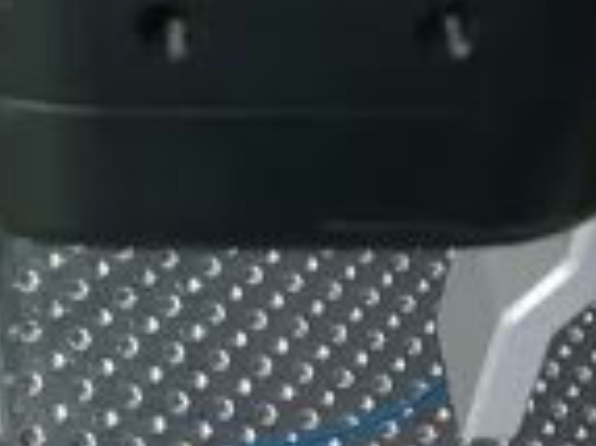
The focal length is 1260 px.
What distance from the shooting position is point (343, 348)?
52.6 cm

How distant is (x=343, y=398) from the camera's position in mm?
514

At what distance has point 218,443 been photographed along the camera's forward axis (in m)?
0.469

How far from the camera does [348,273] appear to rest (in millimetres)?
548

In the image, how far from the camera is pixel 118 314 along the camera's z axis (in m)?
0.469

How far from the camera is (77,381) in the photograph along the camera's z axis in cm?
44.7

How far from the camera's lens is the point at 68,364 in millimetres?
448

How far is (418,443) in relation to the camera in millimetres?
529
